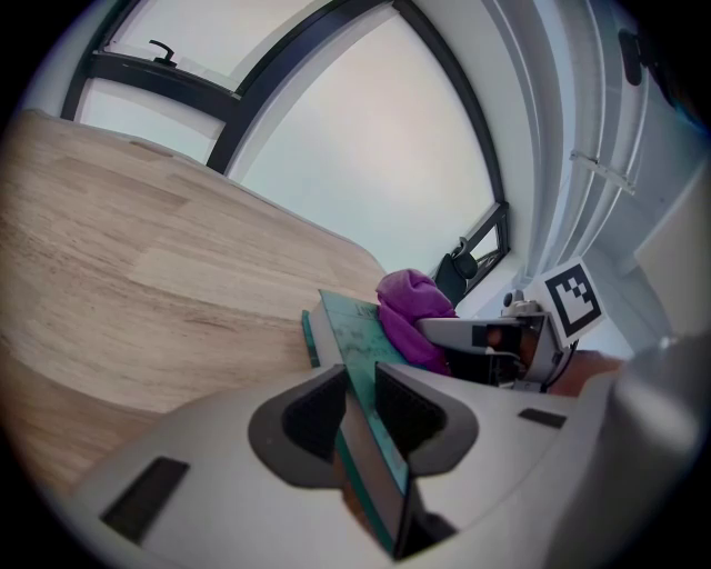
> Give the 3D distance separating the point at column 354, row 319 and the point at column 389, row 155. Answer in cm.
About 87.5 centimeters.
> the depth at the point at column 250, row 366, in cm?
About 9.4 centimeters.
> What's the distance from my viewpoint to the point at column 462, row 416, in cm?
About 4.5 centimeters.
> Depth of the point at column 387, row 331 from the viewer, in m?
About 0.165 meters.
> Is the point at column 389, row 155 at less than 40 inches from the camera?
Yes.
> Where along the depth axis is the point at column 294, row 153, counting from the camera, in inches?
About 22.6 inches.
